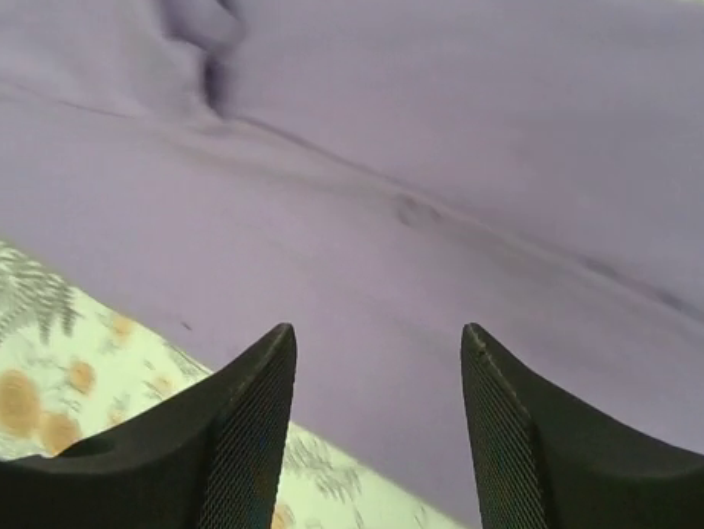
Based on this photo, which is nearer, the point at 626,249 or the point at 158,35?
the point at 626,249

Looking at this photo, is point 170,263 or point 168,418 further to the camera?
point 170,263

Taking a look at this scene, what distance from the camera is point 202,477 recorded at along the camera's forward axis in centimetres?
7.6

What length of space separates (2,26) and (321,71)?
8.15 inches

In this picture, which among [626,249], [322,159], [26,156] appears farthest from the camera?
[26,156]

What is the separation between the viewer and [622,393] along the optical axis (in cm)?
23.3

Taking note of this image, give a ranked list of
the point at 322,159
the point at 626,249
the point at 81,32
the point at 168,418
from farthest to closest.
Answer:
the point at 81,32
the point at 322,159
the point at 626,249
the point at 168,418

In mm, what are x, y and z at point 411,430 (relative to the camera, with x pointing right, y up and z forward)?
(27, -74, 269)

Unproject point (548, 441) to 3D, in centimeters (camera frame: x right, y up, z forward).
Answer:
(2.6, -2.3, 7.7)

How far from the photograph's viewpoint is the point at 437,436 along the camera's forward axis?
0.866 ft

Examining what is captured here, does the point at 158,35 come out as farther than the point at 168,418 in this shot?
Yes

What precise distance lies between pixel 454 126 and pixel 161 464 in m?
0.219

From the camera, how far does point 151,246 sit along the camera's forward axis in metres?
0.326

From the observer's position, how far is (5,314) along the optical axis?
0.371 meters

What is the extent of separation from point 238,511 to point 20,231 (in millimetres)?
330

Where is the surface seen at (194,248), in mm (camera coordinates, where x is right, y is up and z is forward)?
(-81, 8, 315)

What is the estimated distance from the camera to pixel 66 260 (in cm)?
35.1

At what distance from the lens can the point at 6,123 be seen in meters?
0.368

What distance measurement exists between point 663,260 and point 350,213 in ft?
0.441

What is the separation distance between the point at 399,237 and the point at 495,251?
44 millimetres

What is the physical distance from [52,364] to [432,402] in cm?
22.8

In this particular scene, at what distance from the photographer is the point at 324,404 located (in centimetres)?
28.6

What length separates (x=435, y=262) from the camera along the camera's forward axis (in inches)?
10.37
